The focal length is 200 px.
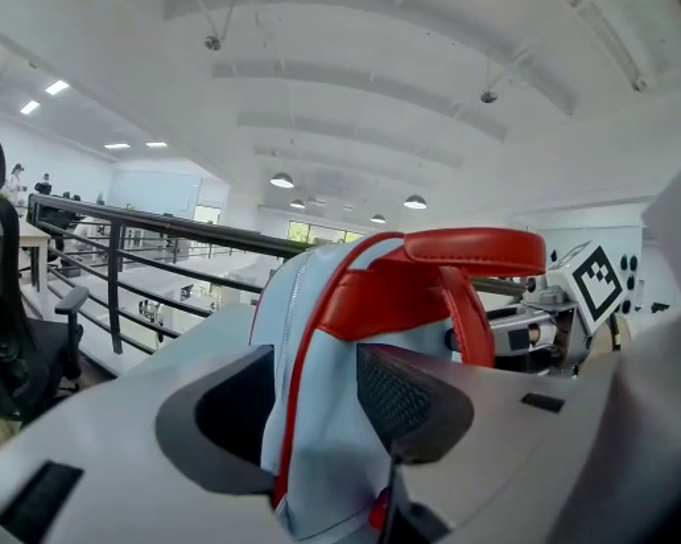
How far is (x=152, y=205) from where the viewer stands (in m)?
4.277

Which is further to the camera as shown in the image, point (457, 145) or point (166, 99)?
point (457, 145)

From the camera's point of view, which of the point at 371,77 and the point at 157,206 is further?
the point at 157,206

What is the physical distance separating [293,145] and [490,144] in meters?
4.987

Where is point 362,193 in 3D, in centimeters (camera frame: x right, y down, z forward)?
(84.8, -292.6, 707.3)

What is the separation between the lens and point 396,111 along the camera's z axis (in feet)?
10.062

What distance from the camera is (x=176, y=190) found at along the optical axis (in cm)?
454.5

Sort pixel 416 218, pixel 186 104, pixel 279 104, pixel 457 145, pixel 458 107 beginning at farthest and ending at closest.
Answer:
1. pixel 416 218
2. pixel 457 145
3. pixel 279 104
4. pixel 458 107
5. pixel 186 104

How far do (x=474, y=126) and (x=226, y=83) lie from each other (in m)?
4.973

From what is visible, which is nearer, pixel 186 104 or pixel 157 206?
pixel 186 104

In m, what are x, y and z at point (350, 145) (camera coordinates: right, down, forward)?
(0.305, -3.260, 4.559)

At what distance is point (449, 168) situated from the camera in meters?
4.681

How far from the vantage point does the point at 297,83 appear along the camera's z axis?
2.597m

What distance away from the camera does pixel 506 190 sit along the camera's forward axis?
15.641 feet

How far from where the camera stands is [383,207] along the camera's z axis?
24.522ft

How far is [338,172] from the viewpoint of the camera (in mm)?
5956

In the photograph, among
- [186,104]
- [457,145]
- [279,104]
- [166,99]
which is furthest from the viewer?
[457,145]

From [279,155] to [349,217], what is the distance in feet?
11.780

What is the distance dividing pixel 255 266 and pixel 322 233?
333.1 centimetres

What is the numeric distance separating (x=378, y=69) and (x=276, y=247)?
3.403m

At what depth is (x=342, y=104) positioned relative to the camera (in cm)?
312.6

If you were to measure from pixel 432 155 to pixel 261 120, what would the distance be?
4365mm

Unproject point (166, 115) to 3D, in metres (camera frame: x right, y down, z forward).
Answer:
(-2.653, -2.349, 1.828)
